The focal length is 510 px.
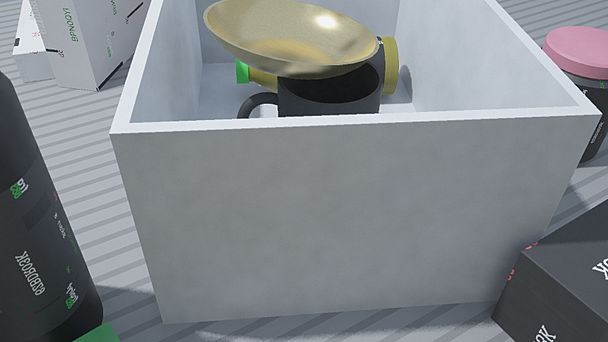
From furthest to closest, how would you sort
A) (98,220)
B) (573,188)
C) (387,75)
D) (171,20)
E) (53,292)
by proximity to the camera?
1. (387,75)
2. (573,188)
3. (98,220)
4. (171,20)
5. (53,292)

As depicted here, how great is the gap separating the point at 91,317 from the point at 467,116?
0.28 m

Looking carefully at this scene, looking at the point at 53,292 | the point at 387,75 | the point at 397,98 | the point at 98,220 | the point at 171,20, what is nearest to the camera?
the point at 53,292

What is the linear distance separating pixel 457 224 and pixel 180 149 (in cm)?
17.8

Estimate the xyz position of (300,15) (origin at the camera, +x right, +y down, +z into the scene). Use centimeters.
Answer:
(-0.3, -14.3, 47.0)

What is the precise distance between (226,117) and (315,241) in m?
0.27

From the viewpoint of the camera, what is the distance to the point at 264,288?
0.35 m

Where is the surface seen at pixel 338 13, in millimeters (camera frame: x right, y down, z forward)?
(31, -143, 462)

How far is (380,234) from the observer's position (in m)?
0.32

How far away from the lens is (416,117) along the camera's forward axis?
27.0 centimetres

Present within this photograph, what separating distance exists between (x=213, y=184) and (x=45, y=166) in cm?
9.5

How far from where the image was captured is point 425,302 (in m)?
0.38

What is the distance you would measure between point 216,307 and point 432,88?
306 millimetres

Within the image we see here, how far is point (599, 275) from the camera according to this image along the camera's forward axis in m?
0.31

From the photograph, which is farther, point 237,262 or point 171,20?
point 171,20

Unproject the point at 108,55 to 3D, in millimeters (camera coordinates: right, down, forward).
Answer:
(-232, -137, 605)

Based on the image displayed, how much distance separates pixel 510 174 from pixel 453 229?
51 mm

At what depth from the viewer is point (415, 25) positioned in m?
0.56

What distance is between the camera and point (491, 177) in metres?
0.30

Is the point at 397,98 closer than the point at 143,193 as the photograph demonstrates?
No

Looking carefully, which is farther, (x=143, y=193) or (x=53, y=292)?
(x=53, y=292)

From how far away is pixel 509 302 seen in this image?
13.81 inches

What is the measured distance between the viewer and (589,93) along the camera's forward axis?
451 millimetres
